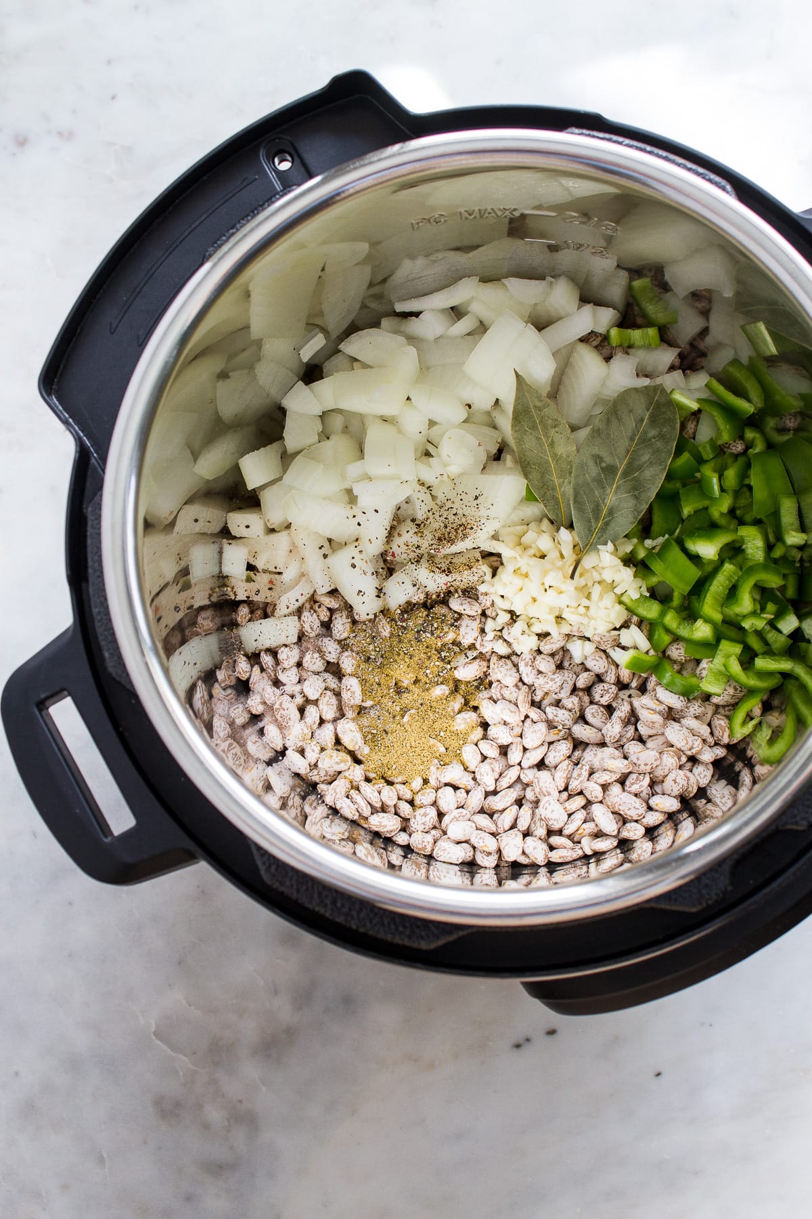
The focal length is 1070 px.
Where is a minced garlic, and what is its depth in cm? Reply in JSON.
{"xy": [555, 584], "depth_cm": 39.0}
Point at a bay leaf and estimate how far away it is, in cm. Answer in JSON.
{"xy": [622, 463], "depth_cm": 37.7}
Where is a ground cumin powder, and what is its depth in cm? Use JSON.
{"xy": [411, 693], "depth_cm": 39.7}
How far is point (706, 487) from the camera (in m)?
0.38
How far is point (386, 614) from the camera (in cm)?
40.4
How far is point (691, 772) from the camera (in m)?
0.38
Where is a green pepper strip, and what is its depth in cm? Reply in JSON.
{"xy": [662, 673], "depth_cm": 38.4}
